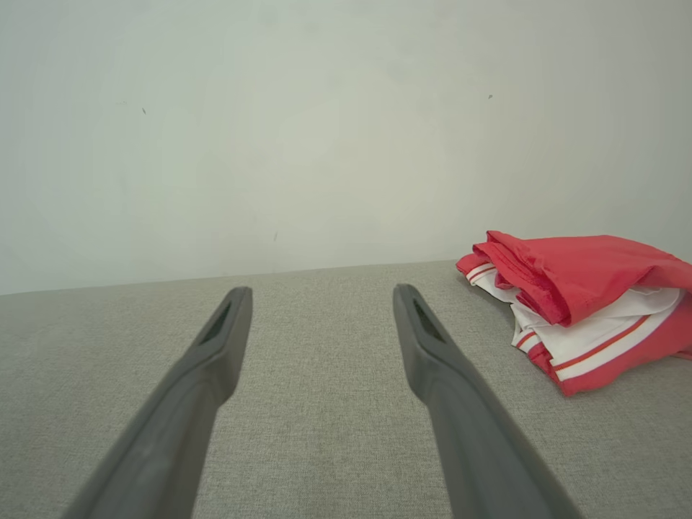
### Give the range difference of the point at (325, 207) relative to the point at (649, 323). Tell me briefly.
The point at (325, 207) sits 37.8 cm further back.

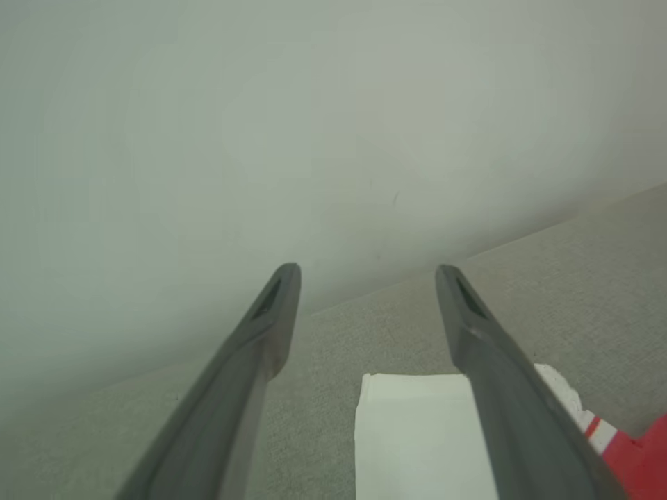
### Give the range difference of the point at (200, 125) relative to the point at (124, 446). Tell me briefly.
The point at (200, 125) sits 11.1 cm further back.

